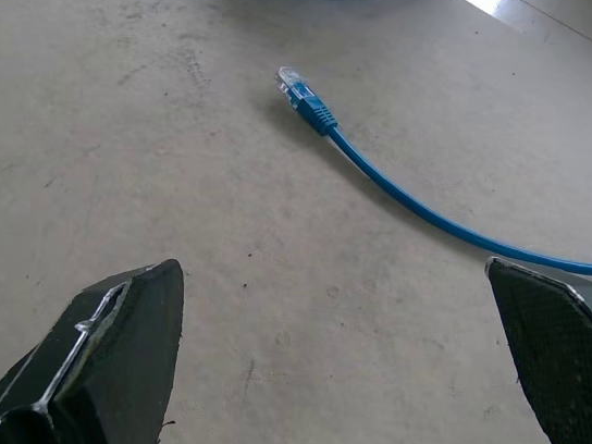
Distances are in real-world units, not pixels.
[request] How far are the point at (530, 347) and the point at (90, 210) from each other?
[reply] 15.2 centimeters
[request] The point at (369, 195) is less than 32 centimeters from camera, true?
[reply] yes
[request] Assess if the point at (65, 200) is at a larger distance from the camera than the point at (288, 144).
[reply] no
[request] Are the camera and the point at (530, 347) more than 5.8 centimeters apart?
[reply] yes
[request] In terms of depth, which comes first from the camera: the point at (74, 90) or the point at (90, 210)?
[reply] the point at (90, 210)
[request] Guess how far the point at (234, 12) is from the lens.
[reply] 24.0 centimeters
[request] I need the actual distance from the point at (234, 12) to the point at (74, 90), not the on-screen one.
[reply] 9.8 centimeters
